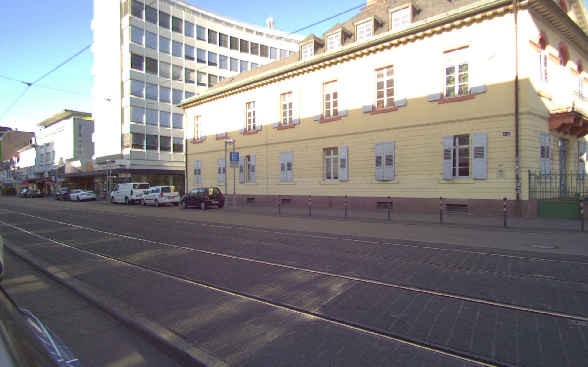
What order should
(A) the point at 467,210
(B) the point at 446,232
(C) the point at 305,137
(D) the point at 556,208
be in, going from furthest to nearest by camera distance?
(C) the point at 305,137
(A) the point at 467,210
(D) the point at 556,208
(B) the point at 446,232

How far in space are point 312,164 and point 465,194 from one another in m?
8.74

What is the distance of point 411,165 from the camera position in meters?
15.7

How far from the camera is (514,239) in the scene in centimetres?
795

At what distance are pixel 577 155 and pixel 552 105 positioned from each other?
4.01 metres

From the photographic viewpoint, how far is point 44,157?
61252 millimetres

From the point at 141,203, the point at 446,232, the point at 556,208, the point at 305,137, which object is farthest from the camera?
the point at 141,203

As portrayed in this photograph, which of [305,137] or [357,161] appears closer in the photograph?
[357,161]

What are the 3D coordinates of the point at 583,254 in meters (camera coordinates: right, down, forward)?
(5.64, 1.35, 5.86)

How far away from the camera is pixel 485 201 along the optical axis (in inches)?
535

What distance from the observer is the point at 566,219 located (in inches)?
461

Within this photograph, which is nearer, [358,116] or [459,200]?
[459,200]

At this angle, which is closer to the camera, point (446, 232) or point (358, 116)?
point (446, 232)

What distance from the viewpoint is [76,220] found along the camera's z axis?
549 inches

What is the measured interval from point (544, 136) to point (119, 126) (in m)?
41.1

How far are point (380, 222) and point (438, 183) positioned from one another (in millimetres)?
4540

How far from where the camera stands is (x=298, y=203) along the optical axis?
20.3m

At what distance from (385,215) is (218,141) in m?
16.3

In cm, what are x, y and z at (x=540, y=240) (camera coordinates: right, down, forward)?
(644, 145, 784)

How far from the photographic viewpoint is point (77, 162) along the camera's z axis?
168 ft

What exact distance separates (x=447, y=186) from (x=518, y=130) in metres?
3.55

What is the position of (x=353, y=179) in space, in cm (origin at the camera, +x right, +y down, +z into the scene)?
(373, -15, 1775)

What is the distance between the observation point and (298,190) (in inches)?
799
